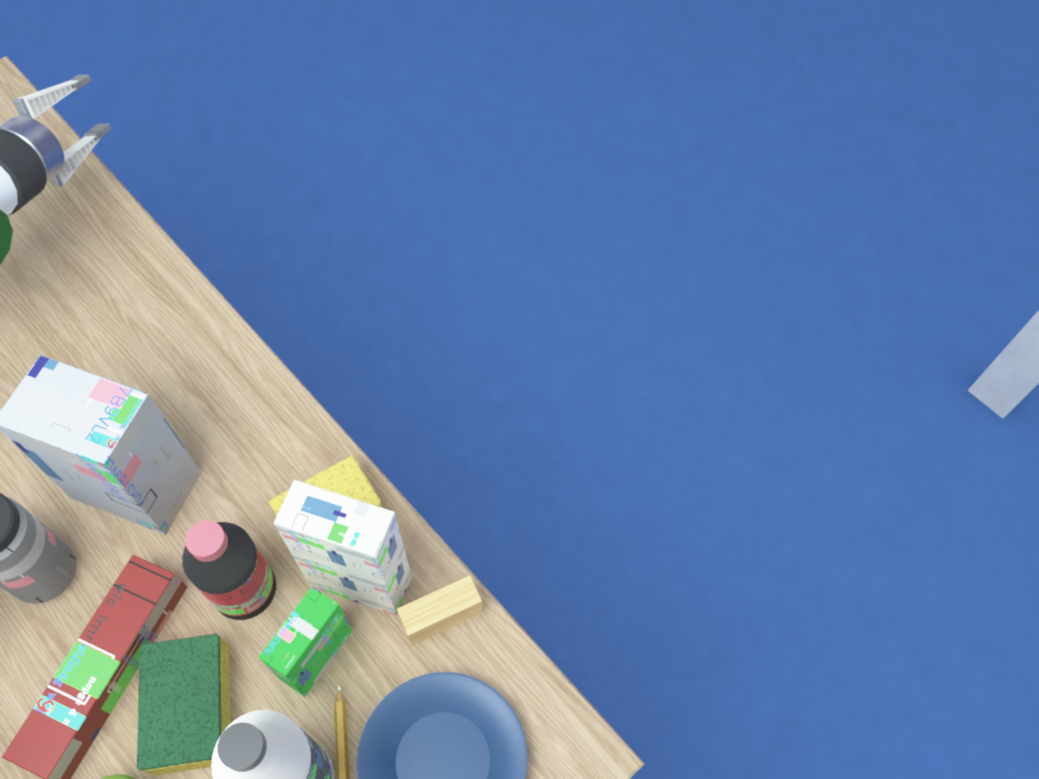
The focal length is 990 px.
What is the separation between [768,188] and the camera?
216.9 cm

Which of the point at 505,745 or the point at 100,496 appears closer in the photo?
the point at 505,745

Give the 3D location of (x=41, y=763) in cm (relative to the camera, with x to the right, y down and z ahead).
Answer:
(-38.3, 30.0, 79.4)

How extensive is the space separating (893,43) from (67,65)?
195.7 cm

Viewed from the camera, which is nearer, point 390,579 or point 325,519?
point 325,519

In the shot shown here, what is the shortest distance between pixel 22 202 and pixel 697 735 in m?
1.27

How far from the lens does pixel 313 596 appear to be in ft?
2.67

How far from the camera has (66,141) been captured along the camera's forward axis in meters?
1.15

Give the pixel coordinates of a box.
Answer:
[345,546]

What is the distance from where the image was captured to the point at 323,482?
919mm

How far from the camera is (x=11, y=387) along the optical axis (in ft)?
3.28

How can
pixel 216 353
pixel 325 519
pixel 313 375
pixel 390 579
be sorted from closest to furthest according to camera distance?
pixel 325 519 < pixel 390 579 < pixel 216 353 < pixel 313 375

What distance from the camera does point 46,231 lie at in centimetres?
109.1

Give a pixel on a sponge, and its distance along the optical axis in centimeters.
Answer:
(182, 703), 82.0 centimeters

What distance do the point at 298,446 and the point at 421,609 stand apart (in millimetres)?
221

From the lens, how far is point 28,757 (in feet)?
2.61

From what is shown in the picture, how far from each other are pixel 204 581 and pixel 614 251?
1.43m

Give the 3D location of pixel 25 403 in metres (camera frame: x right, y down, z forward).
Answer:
(-0.402, 0.012, 0.807)

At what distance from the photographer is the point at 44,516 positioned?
0.94m
